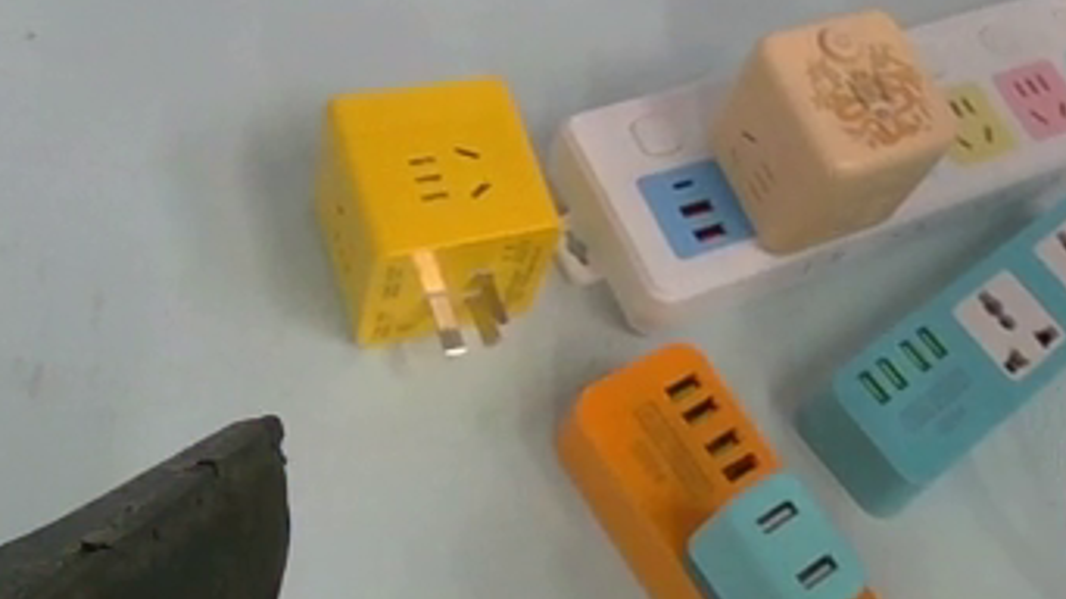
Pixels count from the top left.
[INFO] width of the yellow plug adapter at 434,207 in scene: 0.070 m
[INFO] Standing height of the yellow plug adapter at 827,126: 0.090 m
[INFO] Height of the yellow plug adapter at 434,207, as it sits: 0.059 m
